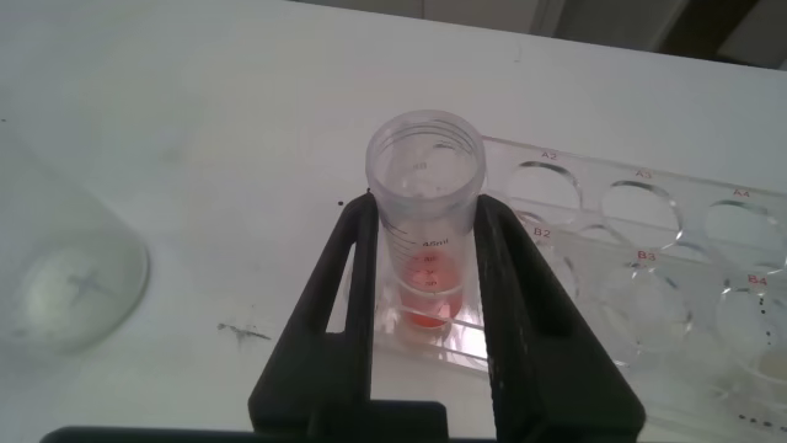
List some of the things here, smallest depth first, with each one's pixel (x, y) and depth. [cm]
clear plastic beaker: [426, 169], 13.0 cm
clear plastic beaker: [70, 270], 21.8 cm

